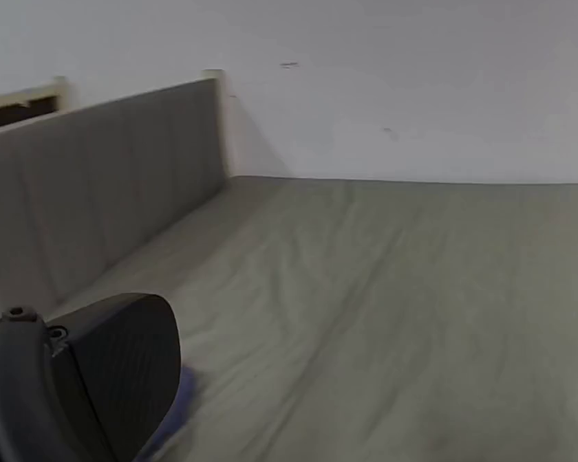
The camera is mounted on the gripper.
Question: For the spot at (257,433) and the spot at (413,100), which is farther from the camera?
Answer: Of the spot at (257,433) and the spot at (413,100), the more remote from the camera is the spot at (413,100).

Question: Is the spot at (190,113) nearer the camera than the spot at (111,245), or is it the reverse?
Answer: Between the spot at (190,113) and the spot at (111,245), the one that comes first in depth is the spot at (111,245).

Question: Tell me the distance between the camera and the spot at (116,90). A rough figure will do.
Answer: The image puts the spot at (116,90) at a depth of 59 in.

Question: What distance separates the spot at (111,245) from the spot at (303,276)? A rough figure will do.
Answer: The actual distance between the spot at (111,245) and the spot at (303,276) is close to 18 in.

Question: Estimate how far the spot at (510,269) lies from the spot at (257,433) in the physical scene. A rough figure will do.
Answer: From the spot at (257,433) to the spot at (510,269) it is 23 in.

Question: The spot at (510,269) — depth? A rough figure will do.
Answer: From the viewpoint of this photo, the spot at (510,269) is 29 in away.

